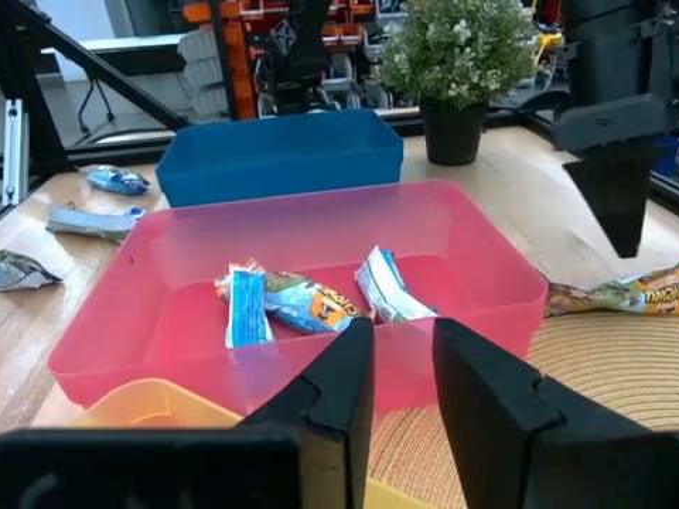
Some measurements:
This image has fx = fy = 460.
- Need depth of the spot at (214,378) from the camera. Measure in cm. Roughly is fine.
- 22 centimeters
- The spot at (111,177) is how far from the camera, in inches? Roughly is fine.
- 23 inches
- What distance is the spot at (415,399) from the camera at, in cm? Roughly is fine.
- 25 centimeters
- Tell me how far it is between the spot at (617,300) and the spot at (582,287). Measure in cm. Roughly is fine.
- 5 centimeters
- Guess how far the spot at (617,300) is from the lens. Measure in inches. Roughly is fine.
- 12 inches
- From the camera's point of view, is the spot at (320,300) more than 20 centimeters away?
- yes
